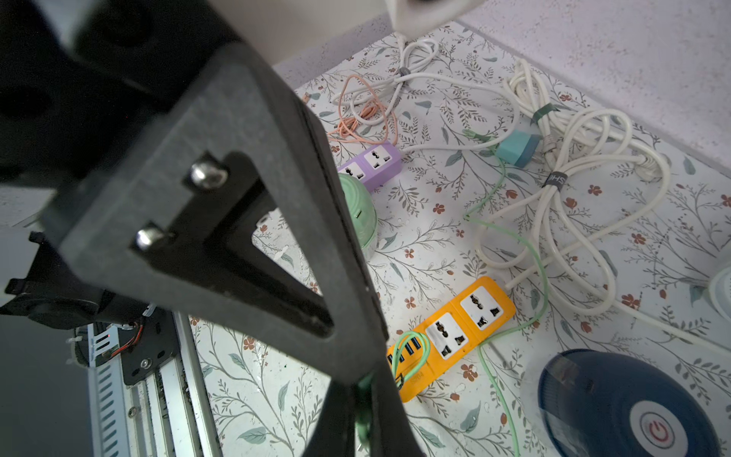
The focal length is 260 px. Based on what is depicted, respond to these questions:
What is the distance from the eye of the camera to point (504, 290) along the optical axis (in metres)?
0.32

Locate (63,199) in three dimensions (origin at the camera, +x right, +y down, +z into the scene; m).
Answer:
(-0.071, -0.005, 0.060)

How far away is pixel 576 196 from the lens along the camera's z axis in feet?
1.17

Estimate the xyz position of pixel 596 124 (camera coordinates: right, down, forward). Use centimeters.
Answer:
(33.1, -13.0, 36.0)

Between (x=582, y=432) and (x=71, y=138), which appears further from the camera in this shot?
(x=582, y=432)

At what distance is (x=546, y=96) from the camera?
0.40m

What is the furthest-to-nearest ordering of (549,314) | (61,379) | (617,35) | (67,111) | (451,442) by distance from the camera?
(617,35) → (61,379) → (549,314) → (451,442) → (67,111)

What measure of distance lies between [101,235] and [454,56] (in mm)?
617

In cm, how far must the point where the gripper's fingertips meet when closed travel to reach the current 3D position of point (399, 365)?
20.5

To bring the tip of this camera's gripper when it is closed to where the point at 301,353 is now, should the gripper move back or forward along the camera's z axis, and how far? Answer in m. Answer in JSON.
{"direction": "back", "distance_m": 0.023}

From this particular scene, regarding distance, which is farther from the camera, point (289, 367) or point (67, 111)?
point (289, 367)

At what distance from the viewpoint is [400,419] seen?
0.214 feet

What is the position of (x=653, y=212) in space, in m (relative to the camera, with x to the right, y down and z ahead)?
(0.382, -0.014, 0.334)

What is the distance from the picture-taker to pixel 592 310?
28.8 centimetres

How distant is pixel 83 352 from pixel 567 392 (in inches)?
22.83

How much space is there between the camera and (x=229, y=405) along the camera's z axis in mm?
308

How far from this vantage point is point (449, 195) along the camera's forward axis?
15.24 inches

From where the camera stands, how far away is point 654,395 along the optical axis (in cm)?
17.1

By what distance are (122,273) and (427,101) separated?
0.51m

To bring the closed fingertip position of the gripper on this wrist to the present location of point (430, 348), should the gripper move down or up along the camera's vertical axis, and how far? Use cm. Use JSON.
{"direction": "down", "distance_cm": 7.4}

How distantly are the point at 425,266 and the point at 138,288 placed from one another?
12.54 inches

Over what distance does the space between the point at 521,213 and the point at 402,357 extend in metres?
0.25

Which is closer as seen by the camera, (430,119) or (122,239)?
(122,239)

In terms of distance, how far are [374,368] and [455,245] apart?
0.987ft

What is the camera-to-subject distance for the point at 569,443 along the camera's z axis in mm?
188

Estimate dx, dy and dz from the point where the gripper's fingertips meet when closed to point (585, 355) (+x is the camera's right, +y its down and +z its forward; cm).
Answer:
(17.8, 4.8, 10.9)

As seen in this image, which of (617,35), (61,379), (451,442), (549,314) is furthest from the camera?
(617,35)
